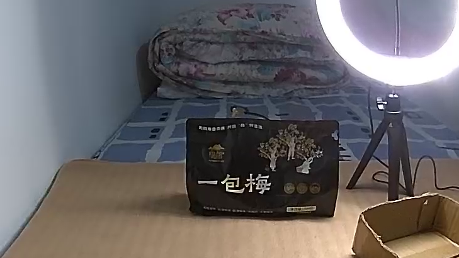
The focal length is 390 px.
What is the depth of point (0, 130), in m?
0.528
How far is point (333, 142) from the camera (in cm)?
57.4
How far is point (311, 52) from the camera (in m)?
1.261
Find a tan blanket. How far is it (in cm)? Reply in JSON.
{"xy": [113, 234], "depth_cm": 56.0}
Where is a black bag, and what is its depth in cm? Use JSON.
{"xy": [246, 166], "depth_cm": 59.3}
